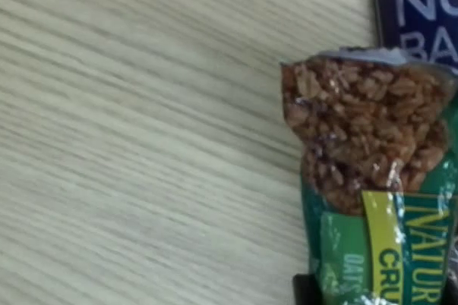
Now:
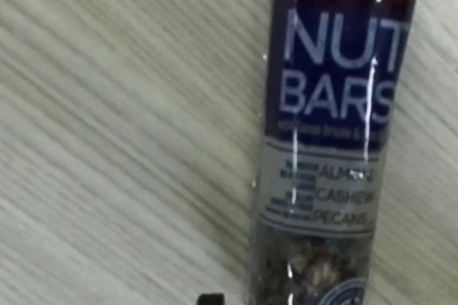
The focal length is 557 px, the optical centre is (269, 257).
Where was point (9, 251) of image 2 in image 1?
[199, 255]
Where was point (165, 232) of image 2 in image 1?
hidden
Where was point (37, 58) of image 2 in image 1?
[189, 91]
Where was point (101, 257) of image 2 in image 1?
[273, 240]
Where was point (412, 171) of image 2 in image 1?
out of view
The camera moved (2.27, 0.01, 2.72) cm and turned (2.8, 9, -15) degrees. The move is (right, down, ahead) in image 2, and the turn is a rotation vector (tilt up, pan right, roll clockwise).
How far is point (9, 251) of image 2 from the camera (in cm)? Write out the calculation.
In image 1: (199, 255)
Lens distortion: small
Without the rotation = (199, 255) rotated by (-2.8, -9, 15) degrees = (108, 252)
Disparity in x = 108 − 9 = 99 px
Pixels from centre = 108 − 269 = -161 px
Depth = (focal length × move right − pixels from centre × move ahead) / disparity = (557 × 2.27 − (-161) × 2.72) / 99 = (1264.39 − (-437.92)) / 99 = 1702.31 / 99 = 17.2 cm
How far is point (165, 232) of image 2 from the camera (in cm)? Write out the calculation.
In image 1: hidden, so can't triangulate
Depth by eye ≈ 17.1 cm
